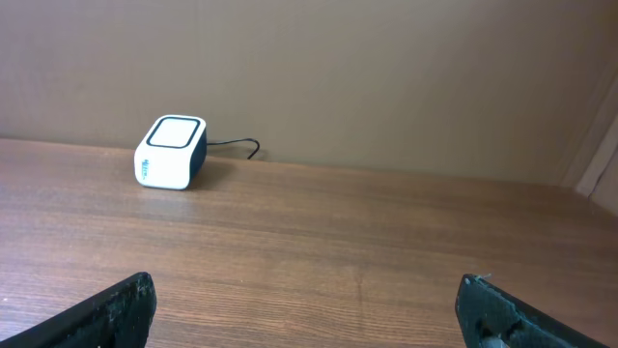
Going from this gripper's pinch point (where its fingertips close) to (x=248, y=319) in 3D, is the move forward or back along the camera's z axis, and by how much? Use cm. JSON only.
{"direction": "forward", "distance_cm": 20.2}

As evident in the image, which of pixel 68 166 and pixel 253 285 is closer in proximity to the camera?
pixel 253 285

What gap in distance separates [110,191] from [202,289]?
266 millimetres

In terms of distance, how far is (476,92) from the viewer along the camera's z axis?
0.582 m

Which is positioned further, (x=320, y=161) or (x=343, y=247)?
(x=320, y=161)

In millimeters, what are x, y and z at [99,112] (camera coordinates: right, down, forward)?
(-413, -120, 622)

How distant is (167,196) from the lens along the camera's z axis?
48.3 cm

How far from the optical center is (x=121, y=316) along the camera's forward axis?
0.078 metres

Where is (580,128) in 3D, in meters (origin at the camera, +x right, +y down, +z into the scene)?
(0.533, -0.087, 0.602)

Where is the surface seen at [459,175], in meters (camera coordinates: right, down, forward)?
(0.320, 0.006, 0.653)

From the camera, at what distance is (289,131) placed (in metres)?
0.626

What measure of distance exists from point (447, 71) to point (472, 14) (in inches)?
3.78

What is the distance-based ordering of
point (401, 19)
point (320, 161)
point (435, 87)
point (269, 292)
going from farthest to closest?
point (320, 161)
point (435, 87)
point (401, 19)
point (269, 292)

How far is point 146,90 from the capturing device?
602 millimetres

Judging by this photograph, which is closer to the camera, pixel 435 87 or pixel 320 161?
pixel 435 87

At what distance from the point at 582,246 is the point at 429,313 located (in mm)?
316

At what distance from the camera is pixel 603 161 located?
0.604 m

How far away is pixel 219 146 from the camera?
0.644 m

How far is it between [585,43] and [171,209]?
0.743 metres

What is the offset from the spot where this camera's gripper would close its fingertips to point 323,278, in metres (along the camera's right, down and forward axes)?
(0.020, 0.085, 0.260)

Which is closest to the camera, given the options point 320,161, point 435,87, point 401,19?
point 401,19

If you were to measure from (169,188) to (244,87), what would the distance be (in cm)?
23.2

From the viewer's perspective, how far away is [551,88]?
1.883 ft

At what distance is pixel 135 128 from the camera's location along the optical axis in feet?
2.078

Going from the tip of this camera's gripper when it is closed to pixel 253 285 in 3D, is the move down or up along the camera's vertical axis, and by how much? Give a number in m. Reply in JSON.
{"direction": "down", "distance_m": 0.086}

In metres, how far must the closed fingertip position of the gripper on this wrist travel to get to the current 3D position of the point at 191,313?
0.250

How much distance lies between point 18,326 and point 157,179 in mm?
256
